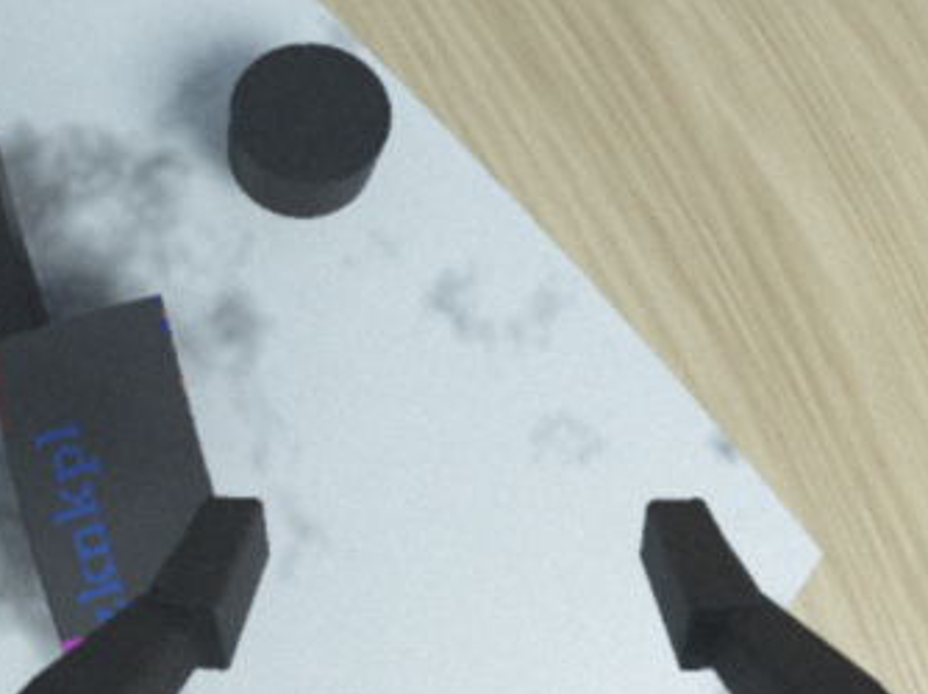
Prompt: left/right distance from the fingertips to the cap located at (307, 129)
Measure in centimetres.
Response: 3.6 cm to the left

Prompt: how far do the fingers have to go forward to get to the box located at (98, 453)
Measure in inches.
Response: about 0.8 in

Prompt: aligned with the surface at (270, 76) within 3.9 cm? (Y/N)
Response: N

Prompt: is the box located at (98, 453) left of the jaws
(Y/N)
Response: Y

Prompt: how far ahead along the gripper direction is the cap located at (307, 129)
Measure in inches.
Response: about 3.3 in

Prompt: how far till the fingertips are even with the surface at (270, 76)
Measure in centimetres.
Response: about 8.9 cm

